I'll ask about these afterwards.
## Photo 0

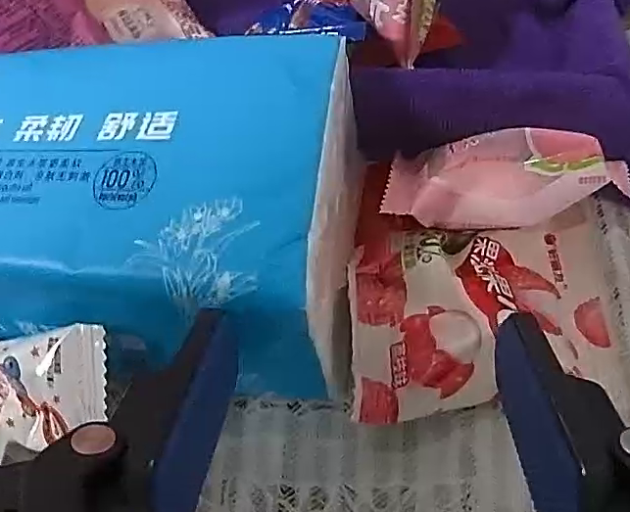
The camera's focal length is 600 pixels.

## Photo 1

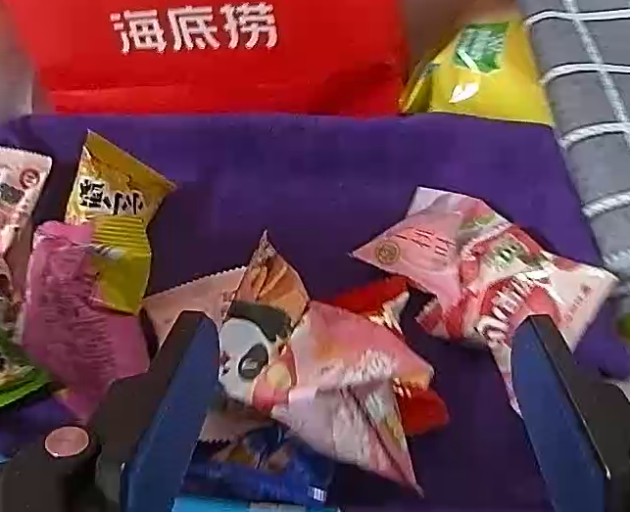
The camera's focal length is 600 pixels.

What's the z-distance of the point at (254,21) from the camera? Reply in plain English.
The range from the camera to the point at (254,21) is 291 mm.
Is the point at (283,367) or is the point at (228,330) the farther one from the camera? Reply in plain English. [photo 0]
From the camera's viewpoint, the farther of the point at (283,367) and the point at (228,330) is the point at (283,367).
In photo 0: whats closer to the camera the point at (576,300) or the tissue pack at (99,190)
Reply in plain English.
Between the point at (576,300) and the tissue pack at (99,190), the one more in the foreground is the tissue pack at (99,190).
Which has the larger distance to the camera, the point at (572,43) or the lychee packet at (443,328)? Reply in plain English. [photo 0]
As for the point at (572,43) and the lychee packet at (443,328), the farther away is the point at (572,43).
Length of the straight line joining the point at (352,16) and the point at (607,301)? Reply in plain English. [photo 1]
From the point at (352,16) to the point at (607,301) it is 184 mm.
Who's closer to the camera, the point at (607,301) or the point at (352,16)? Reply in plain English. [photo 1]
Comparing the point at (607,301) and the point at (352,16), the smaller distance from the camera belongs to the point at (607,301).
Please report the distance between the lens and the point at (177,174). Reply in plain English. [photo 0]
In camera coordinates, the point at (177,174) has a depth of 136 mm.
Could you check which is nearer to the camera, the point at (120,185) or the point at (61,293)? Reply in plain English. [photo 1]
Of the point at (120,185) and the point at (61,293), the shallower in depth is the point at (61,293).
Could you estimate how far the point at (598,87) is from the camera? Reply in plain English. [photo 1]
By my estimate, the point at (598,87) is 281 mm from the camera.
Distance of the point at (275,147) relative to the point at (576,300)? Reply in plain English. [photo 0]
The point at (275,147) lies at a distance from the point at (576,300) of about 93 mm.
